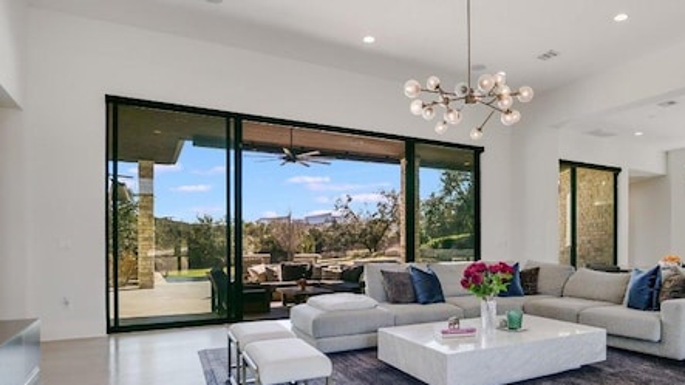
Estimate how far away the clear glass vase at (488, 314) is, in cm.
418.4
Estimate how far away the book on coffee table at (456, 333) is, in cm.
393.4
